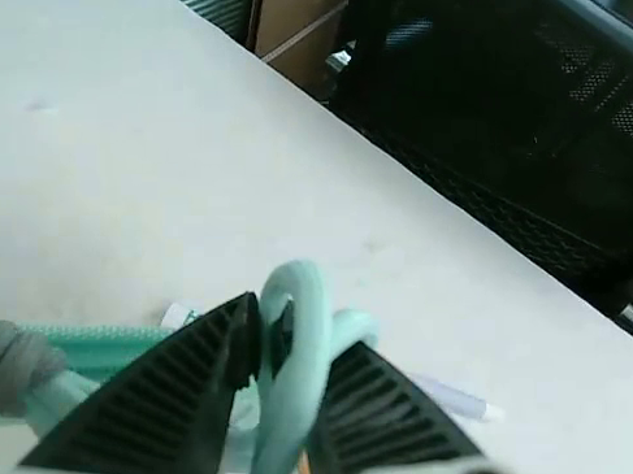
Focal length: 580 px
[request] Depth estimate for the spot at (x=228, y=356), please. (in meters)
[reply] The spot at (x=228, y=356) sits about 0.116 m away.
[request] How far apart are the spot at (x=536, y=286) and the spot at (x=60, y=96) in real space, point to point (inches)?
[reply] About 16.4 in.
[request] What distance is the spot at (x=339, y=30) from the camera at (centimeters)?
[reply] I'd estimate 151.4 cm.
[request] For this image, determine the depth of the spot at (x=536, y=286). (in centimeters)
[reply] Roughly 49.9 cm.
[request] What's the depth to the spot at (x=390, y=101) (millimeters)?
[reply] That's 703 mm.
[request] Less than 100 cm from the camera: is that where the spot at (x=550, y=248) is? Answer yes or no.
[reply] Yes.
